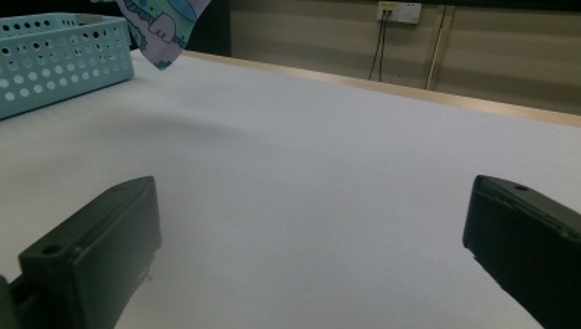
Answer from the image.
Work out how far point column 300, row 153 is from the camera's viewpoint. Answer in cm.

I'd estimate 30.2cm.

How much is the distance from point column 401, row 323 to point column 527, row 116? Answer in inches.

Close to 14.9in.

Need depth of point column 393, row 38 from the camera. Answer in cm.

It's 138.8cm away.

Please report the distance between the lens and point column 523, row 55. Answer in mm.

Roughly 1238mm.

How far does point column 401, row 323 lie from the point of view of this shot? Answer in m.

Its depth is about 0.165m.

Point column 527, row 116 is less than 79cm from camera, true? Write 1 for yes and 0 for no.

1

